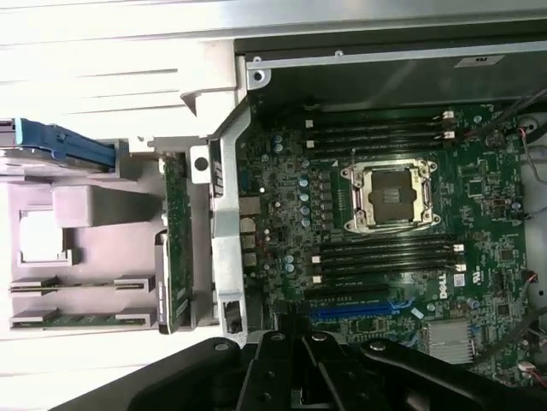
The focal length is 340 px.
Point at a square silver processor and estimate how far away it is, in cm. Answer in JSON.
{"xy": [391, 199], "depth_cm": 35.0}
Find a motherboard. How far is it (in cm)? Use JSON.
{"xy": [382, 220], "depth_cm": 35.1}
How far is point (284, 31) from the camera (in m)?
0.363
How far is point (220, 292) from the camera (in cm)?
20.3
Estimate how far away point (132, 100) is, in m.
0.366
